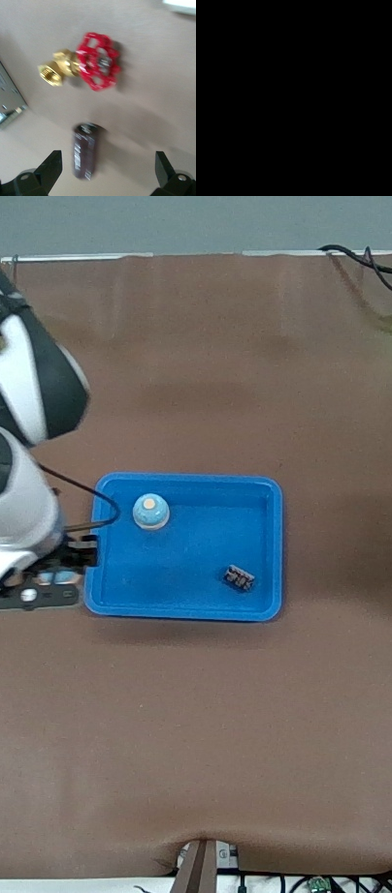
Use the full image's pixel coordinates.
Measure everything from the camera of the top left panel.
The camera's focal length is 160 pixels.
What planar move lines the claw up with the red-handled brass valve seen at (x=96, y=61), no forward motion?
Left 0.3 inches, up 3.8 inches.
Give the sideways, vertical and forward/back distances from the fingertips to the dark capacitor seen at (x=84, y=153).
Left 1.1 inches, up 0.0 inches, forward 0.5 inches.
